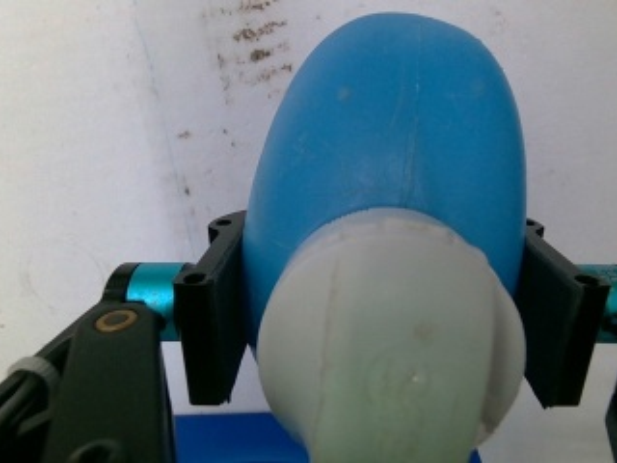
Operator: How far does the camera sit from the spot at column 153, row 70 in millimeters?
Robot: 233 mm
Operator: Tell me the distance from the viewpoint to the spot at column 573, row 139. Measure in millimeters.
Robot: 216 mm
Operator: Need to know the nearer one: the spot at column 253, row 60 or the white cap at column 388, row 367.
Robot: the white cap at column 388, row 367
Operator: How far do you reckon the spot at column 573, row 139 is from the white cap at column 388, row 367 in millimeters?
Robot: 221 mm
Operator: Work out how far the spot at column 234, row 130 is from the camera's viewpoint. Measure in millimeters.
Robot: 236 mm
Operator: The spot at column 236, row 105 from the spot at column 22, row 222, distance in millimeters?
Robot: 154 mm
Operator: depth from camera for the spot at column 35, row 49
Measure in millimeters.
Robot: 237 mm
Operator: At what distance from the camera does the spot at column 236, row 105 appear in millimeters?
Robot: 233 mm
